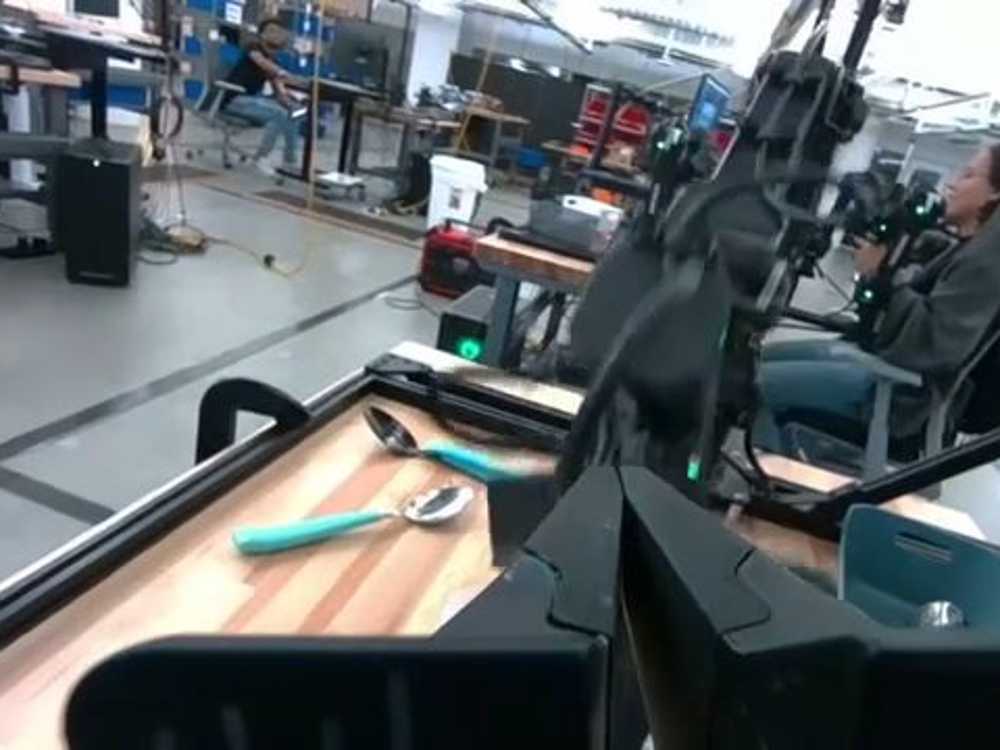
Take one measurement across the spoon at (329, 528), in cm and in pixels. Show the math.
Real span ≈ 19.3 cm
Opposite edges: (237, 547), (472, 499)
Span in the image = √((472 − 237)² + (547 − 499)²) = 240 px
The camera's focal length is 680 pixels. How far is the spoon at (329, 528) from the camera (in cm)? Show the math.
Distance = focal length × real span / span in the image = 680 × 19.3 / 240 = 54.7 cm
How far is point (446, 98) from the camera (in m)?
5.07
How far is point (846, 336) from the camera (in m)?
1.80
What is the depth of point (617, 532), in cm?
8.1
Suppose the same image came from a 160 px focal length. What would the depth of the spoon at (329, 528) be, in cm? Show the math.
Distance = focal length × real span / span in the image = 160 × 19.3 / 240 = 12.9 cm
